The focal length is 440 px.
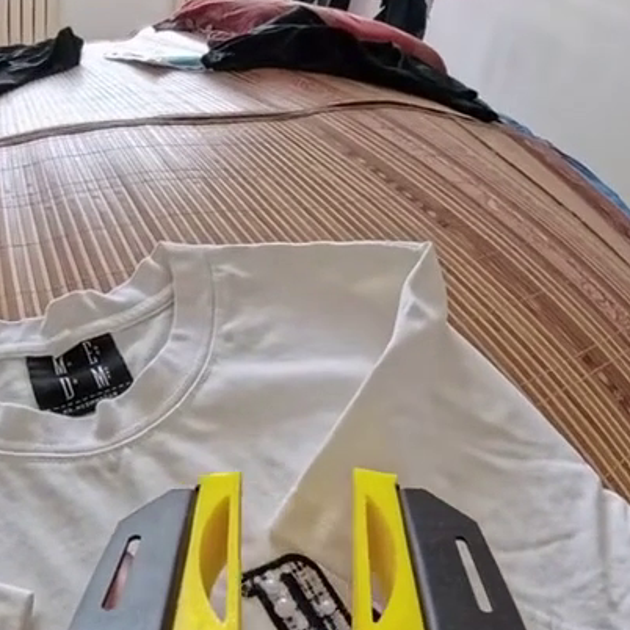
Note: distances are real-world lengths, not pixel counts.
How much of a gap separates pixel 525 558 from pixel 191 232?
0.553 meters

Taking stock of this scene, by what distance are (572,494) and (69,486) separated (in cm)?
49.8

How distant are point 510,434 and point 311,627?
1.021 feet

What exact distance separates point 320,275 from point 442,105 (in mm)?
1093

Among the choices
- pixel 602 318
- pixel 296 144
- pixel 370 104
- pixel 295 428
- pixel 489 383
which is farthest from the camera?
pixel 370 104

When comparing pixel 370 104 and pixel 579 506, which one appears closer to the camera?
pixel 579 506

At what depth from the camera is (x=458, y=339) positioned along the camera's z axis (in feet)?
1.804

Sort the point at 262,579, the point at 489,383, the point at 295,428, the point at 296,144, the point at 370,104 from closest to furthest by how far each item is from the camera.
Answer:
the point at 262,579
the point at 295,428
the point at 489,383
the point at 296,144
the point at 370,104

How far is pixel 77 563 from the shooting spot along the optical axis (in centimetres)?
24.9

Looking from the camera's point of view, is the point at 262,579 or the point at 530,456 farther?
the point at 530,456

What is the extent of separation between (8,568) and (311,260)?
0.470 meters

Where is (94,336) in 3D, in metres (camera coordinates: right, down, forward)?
(-0.216, 0.010, 0.414)

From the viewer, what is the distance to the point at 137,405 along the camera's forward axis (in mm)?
366

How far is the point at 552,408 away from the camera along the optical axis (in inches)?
19.85

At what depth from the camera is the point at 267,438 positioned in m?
0.378

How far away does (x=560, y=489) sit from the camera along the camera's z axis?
0.414m

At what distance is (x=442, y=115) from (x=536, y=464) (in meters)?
1.129

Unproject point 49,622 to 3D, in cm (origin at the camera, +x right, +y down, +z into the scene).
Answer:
(-18.2, 19.0, 21.0)

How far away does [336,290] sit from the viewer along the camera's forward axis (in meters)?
0.553

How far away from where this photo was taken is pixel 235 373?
0.420 metres

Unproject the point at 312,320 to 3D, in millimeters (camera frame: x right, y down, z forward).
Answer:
(-3, 5, 508)

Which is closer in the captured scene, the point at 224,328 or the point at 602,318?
the point at 224,328

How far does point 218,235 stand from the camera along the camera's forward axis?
0.605 meters
